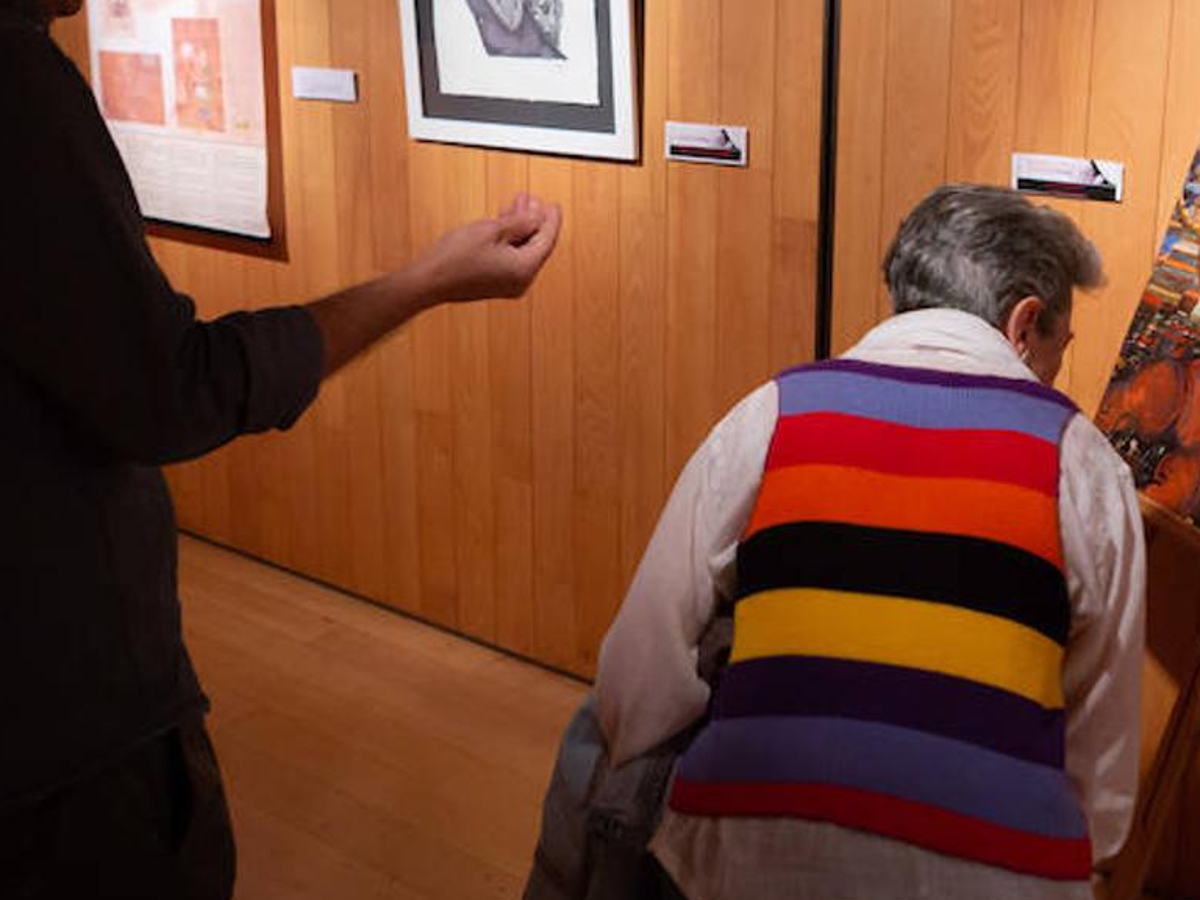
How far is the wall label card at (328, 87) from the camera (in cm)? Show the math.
Endpoints: (290, 82), (358, 87)
Physical size ≈ 16.7 cm
Size in the image = sqrt((358 - 290)^2 + (87 - 82)^2) = 68 px
Focal length ≈ 1420 px
Depth = focal length * physical size / size in the image = 1420 * 16.7 / 68 = 348.7 cm
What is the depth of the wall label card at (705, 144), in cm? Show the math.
Endpoints: (663, 141), (748, 147)
Physical size ≈ 17.3 cm
Size in the image = sqrt((748 - 663)^2 + (147 - 141)^2) = 85 px
Depth = focal length * physical size / size in the image = 1420 * 17.3 / 85 = 289.0 cm
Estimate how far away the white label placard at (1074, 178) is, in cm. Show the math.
Endpoints: (1010, 172), (1124, 183)
Physical size ≈ 19.6 cm
Size in the image = sqrt((1124 - 1010)^2 + (183 - 172)^2) = 115 px
Depth = focal length * physical size / size in the image = 1420 * 19.6 / 115 = 242.0 cm
